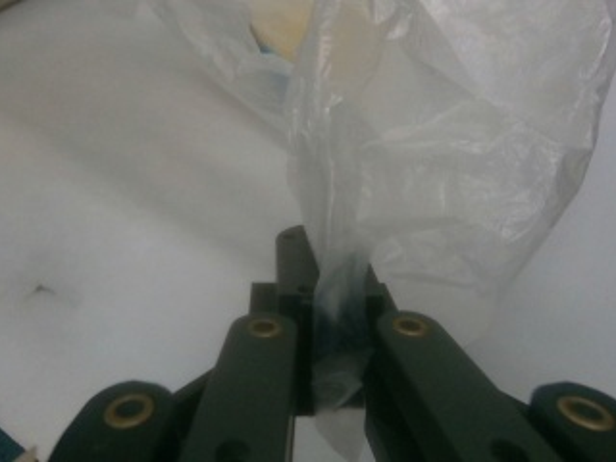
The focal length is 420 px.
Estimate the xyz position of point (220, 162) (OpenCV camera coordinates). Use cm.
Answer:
(-4.7, -3.7, 22.1)

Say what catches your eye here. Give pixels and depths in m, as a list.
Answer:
- plastic bag (464, 145): 0.118 m

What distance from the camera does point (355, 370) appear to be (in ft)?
0.25

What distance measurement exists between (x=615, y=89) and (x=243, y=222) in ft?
0.80

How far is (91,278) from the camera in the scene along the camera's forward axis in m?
0.18

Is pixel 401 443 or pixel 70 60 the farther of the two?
pixel 70 60

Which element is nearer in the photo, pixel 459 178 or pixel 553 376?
pixel 459 178

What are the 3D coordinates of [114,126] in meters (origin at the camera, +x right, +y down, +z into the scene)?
(-0.112, -0.061, 0.235)

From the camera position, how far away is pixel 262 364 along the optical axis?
0.06m

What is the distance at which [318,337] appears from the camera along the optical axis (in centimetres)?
7.9

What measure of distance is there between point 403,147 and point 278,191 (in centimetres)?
10.7

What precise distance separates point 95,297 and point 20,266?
0.135 ft

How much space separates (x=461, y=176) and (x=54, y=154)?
21.0cm

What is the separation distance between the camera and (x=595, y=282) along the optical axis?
0.19 metres

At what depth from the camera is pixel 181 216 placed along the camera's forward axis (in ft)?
0.66

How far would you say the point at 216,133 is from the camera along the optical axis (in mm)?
234

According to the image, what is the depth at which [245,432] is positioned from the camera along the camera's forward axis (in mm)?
49
